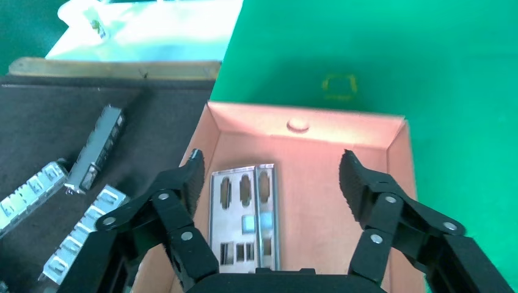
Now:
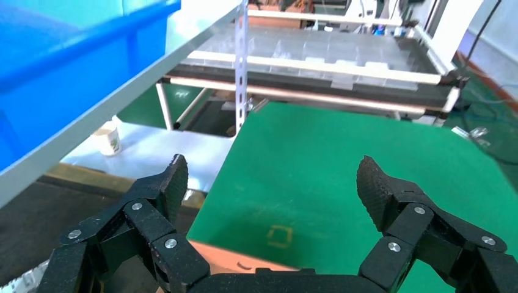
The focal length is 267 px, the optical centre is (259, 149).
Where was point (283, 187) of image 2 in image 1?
[331, 24]
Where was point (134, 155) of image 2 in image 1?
[126, 41]
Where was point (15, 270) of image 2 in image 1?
[20, 178]
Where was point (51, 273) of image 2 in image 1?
on the gripper
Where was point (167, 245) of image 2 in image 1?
on the gripper
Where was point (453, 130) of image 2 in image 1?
out of view
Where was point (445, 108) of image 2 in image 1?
out of view
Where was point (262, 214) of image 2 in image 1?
[309, 62]
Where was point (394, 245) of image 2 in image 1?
on the gripper
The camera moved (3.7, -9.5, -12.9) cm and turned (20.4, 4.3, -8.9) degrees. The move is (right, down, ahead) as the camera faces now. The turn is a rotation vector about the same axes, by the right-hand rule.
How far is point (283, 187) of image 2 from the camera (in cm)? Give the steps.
Match in image 1: (331, 24)
Lens distortion: small
With the camera's turn undone = (331, 24) rotated by (-20.4, -4.3, 8.9) degrees = (314, 138)
Disparity in y = 138 - 187 = -49 px
Pixels from centre = 138 - 149 = -11 px
Depth = (focal length * move down - pixels from centre * move ahead) / disparity = (267 * (-9.5) - (-11) * (-12.9)) / (-49) = (-2536.5 - 141.9) / (-49) = -2678.4 / (-49) = 54.7 cm
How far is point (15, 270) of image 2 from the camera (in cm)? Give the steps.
Match in image 1: (20, 178)
Lens distortion: small
With the camera's turn undone = (20, 178) rotated by (-20.4, -4.3, 8.9) degrees = (-52, 241)
Disparity in x = -52 - 15 = -67 px
Pixels from centre = -52 - 259 = -311 px
Depth = (focal length * move right - pixels from centre * move ahead) / disparity = (267 * 3.7 - (-311) * (-12.9)) / (-67) = (987.9 - 4011.9) / (-67) = -3024 / (-67) = 45.1 cm
